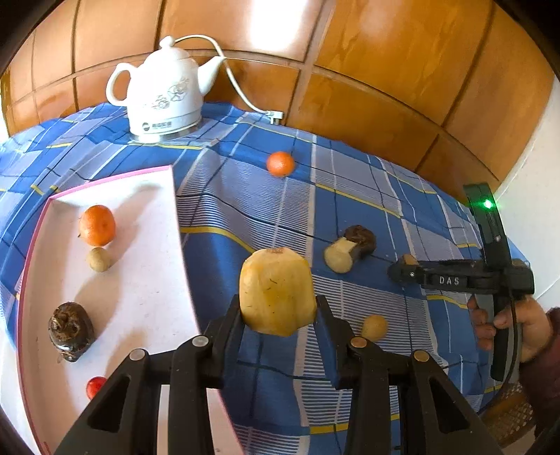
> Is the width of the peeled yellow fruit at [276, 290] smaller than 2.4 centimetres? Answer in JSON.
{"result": false}
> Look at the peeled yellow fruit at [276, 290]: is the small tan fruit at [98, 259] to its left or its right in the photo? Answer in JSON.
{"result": "left"}
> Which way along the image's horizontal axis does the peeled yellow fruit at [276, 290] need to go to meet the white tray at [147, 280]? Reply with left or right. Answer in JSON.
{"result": "left"}
